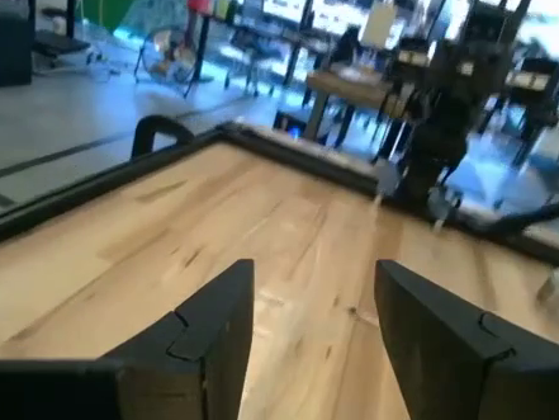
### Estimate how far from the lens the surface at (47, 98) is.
116.0 in

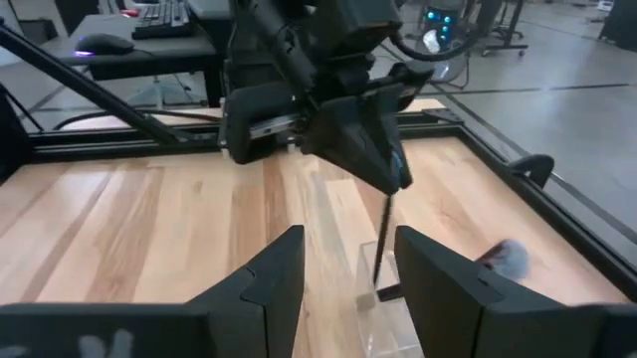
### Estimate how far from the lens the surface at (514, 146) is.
88.3 in

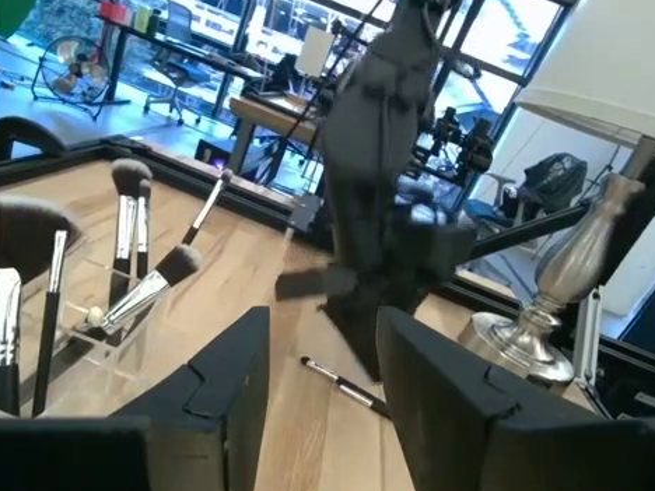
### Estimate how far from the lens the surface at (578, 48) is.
16.7 in

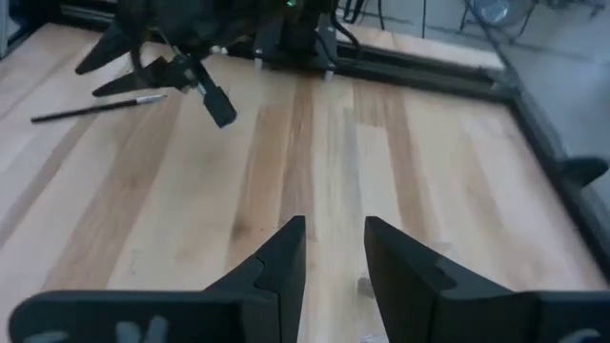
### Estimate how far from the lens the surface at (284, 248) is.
3.1 in

